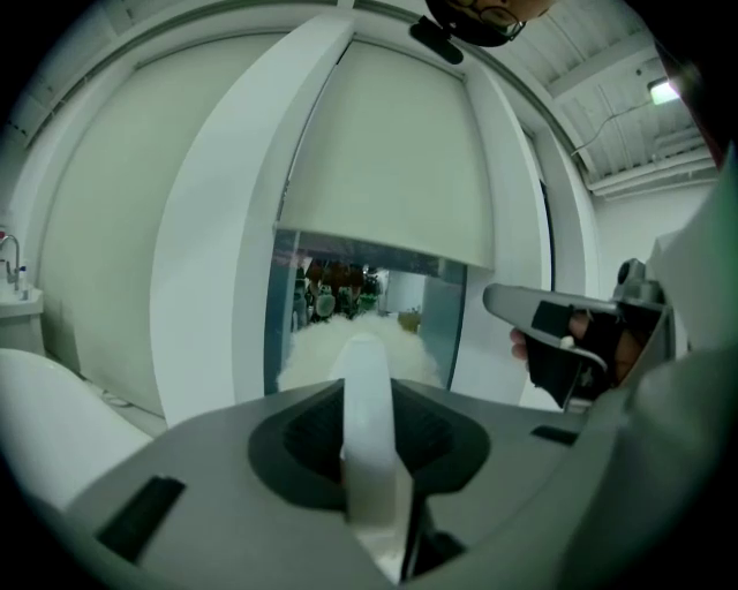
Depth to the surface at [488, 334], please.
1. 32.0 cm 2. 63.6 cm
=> 2. 63.6 cm
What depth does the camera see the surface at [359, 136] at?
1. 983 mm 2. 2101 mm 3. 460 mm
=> 3. 460 mm
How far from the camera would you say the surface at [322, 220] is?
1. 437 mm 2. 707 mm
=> 1. 437 mm
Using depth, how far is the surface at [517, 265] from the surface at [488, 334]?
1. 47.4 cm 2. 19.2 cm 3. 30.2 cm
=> 3. 30.2 cm
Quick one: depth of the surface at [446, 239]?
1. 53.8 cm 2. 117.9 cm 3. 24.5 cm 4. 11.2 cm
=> 1. 53.8 cm
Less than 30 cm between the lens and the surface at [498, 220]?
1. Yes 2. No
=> 2. No
